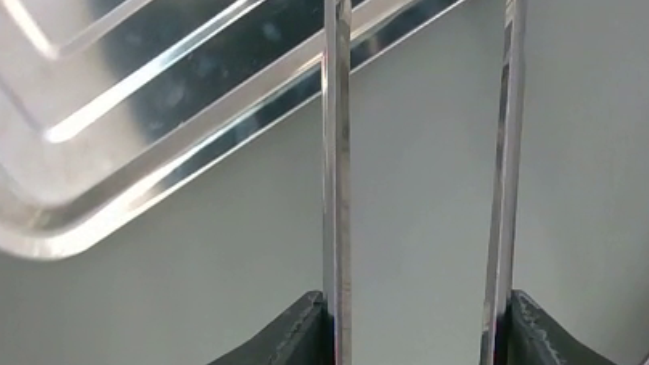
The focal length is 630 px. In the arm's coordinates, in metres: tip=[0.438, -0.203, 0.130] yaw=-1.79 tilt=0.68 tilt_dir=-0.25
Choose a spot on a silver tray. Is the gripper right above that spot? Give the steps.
Silver tray: pixel (105, 4)
Spot straight below the gripper: (412, 222)
Offset right in the picture ≈ -0.115 m
Offset up in the picture ≈ 0.086 m
Picture right, in the arm's axes = (cos(yaw), sin(yaw)) = (cos(-1.79), sin(-1.79)) = (-0.217, -0.976)
Picture up, in the arm's axes = (-sin(yaw), cos(yaw)) = (0.976, -0.217)
Move = offset right * picture right + offset up * picture up = -0.115 * (-0.217, -0.976) + 0.086 * (0.976, -0.217) = (0.109, 0.094) m
Target = tip + move = (0.438, -0.203) + (0.109, 0.094) = (0.547, -0.109) m
Length of the move = sqrt(0.109^2 + 0.094^2) = 0.144 m
Lined up (within 0.02 m)? 0.144 >= 0.02, so no
